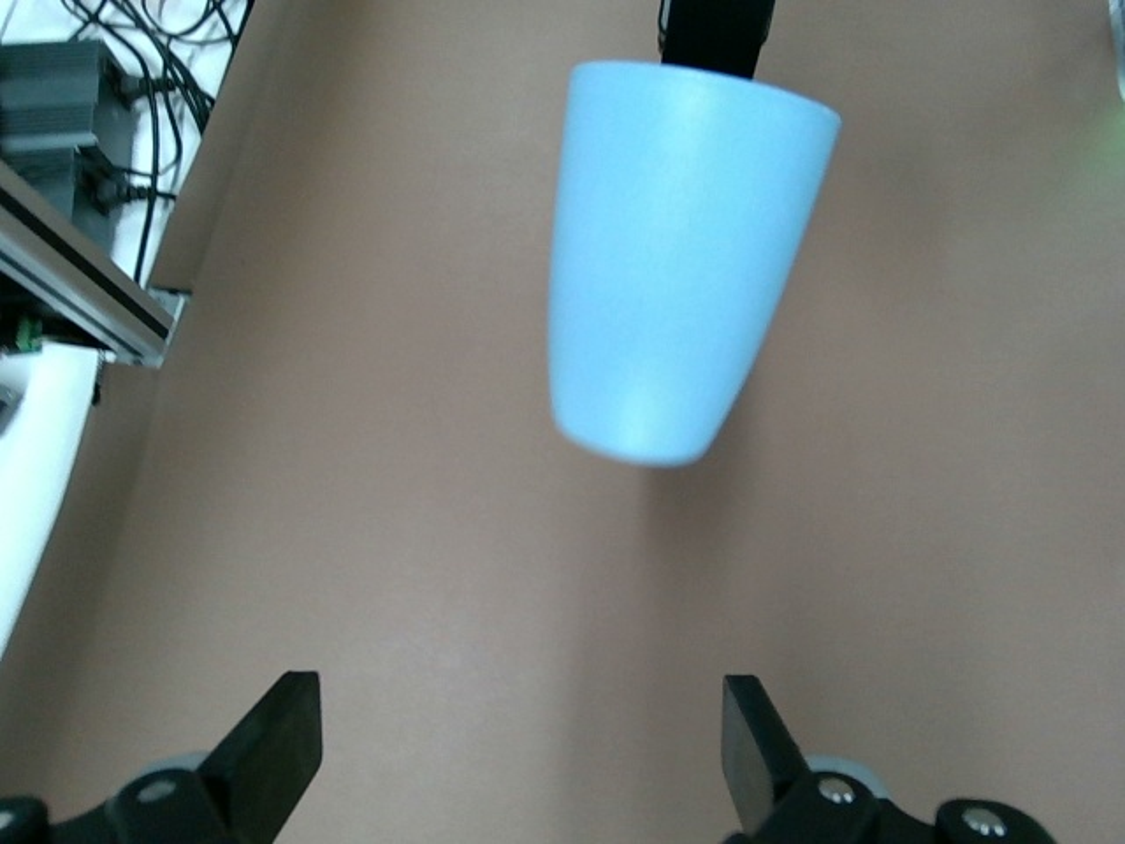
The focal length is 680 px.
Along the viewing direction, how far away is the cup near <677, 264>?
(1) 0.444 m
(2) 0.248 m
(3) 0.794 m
(2) 0.248 m
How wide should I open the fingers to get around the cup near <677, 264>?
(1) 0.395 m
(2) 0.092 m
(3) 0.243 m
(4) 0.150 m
(2) 0.092 m
